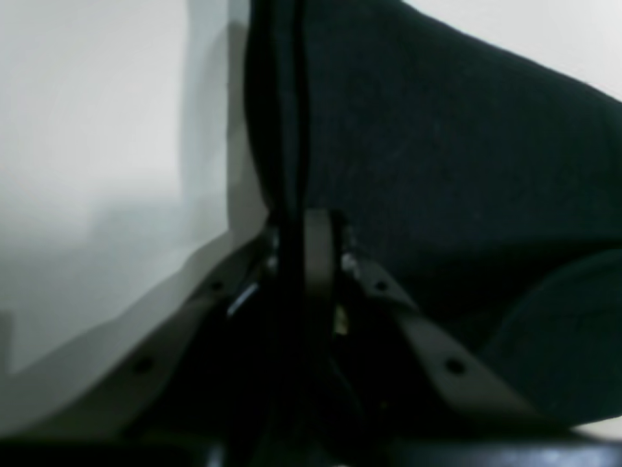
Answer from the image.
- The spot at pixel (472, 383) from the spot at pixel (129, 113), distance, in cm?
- 12.1 centimeters.
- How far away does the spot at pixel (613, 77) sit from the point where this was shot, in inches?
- 7.4 inches.
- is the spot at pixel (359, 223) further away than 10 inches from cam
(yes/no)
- No.
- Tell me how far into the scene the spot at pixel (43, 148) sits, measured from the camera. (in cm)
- 10.7 centimeters.
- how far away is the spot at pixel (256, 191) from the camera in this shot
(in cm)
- 12.7 centimeters.
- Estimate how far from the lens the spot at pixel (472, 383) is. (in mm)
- 58 millimeters.
